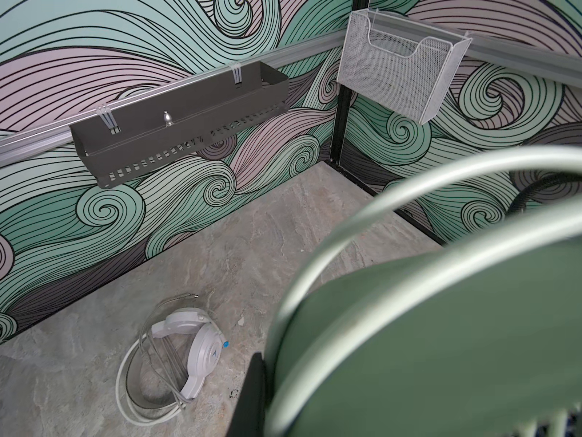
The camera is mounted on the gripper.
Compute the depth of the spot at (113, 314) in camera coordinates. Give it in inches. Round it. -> approximately 23 in
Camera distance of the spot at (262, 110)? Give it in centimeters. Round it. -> approximately 50 cm
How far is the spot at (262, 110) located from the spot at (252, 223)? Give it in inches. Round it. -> approximately 14 in
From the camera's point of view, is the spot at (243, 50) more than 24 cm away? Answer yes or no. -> yes
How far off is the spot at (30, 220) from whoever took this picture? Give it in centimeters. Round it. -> approximately 47 cm
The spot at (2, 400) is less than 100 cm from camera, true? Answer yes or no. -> yes
